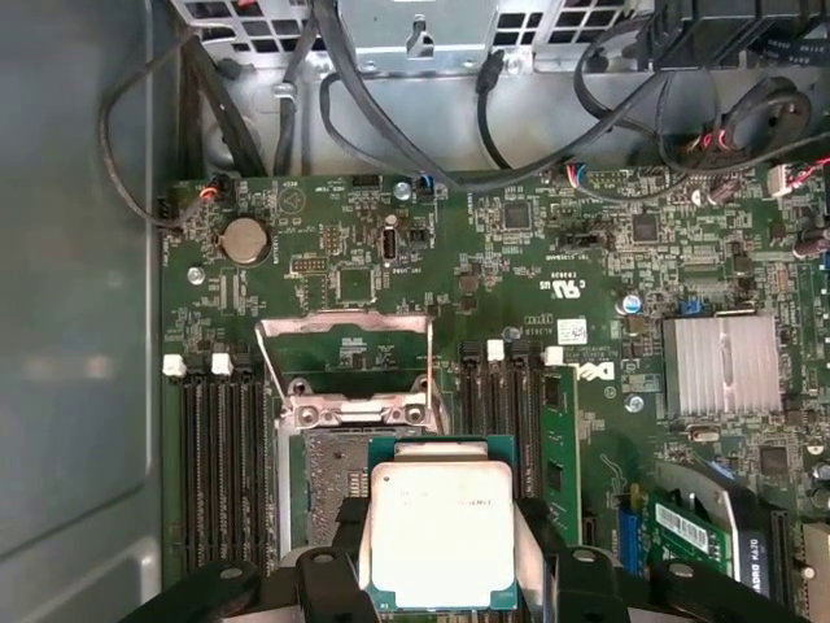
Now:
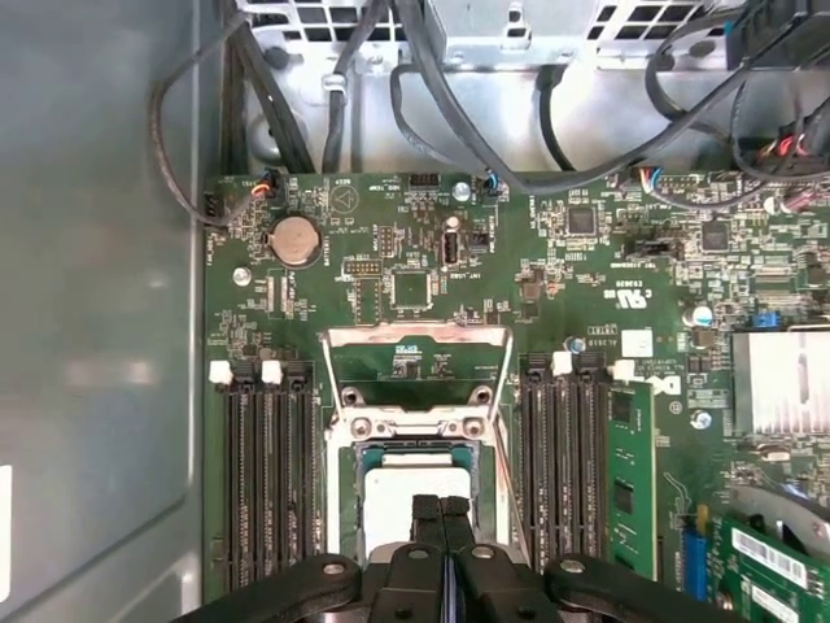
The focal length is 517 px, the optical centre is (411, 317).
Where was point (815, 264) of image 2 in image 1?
[740, 252]
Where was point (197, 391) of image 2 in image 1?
[155, 384]
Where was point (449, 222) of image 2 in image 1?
[388, 220]
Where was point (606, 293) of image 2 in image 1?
[541, 285]
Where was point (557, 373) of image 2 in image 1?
[490, 360]
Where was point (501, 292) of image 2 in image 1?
[441, 286]
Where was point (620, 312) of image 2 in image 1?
[555, 302]
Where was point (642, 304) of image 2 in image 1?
[576, 294]
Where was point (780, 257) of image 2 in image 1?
[707, 247]
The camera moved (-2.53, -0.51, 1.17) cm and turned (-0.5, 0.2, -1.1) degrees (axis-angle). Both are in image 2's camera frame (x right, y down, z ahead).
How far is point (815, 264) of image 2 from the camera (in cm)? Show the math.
Same point in image 1: (740, 252)
Lens distortion: small
With the camera's turn undone = (740, 252) rotated by (0.5, -0.2, 1.1) degrees = (739, 254)
Parallax in x = 739 - 815 = -76 px
Pixels from centre = 739 - 411 = 328 px
Depth = (focal length · move right - pixels from centre · move ahead) / parallax = (517 · (-2.53) - 328 · 1.17) / (-76) = (-1308.01 - 383.76) / (-76) = -1691.77 / (-76) = 22.3 cm
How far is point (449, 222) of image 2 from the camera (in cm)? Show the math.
Same point in image 1: (388, 220)
Lens distortion: small
With the camera's turn undone = (388, 220) rotated by (0.5, -0.2, 1.1) degrees = (388, 215)
Parallax in x = 388 - 449 = -61 px
Pixels from centre = 388 - 411 = -23 px
Depth = (focal length · move right - pixels from centre · move ahead) / parallax = (517 · (-2.53) - (-23) · 1.17) / (-61) = (-1308.01 - (-26.91)) / (-61) = -1281.1 / (-61) = 21.0 cm
